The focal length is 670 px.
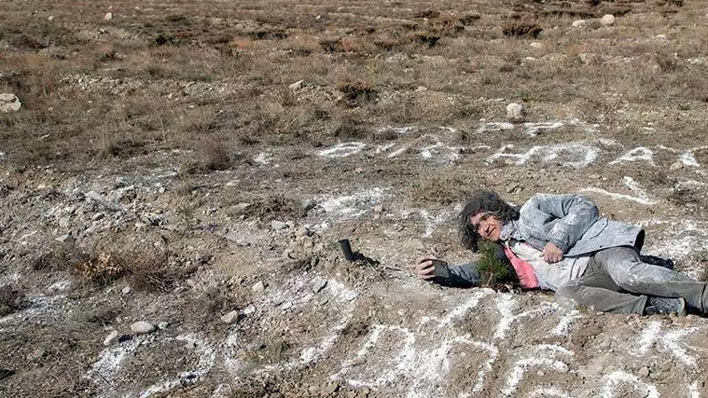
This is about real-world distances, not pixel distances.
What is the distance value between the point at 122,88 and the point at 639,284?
12057 millimetres

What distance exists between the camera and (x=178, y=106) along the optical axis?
12302mm

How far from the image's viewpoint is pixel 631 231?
14.9 feet

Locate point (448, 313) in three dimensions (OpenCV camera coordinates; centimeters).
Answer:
(69, 83, 476)

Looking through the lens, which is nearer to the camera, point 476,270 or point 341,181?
point 476,270

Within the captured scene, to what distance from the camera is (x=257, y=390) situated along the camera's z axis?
4.40m

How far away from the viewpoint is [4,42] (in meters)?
20.5

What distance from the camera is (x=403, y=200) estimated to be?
287 inches

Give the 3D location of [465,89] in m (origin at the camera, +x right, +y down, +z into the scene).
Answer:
(2.10, -2.05, 12.44)

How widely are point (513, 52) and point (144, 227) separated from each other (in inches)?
436

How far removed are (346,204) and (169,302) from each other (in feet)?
7.68

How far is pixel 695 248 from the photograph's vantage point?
567 centimetres

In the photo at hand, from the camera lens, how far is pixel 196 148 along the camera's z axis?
9.60 meters

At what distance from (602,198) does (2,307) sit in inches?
229

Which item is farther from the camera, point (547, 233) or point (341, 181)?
point (341, 181)

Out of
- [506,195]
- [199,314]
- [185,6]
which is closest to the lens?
[199,314]

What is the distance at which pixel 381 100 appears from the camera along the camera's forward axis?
12035 millimetres

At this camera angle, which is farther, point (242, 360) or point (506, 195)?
point (506, 195)

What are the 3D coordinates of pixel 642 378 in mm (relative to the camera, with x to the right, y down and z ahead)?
(1735, 1084, 3856)

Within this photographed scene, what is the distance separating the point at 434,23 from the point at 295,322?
18.2m

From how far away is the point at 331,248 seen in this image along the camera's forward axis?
590 cm

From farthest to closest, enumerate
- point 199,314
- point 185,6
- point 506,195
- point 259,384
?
point 185,6 > point 506,195 > point 199,314 > point 259,384

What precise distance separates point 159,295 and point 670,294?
409cm
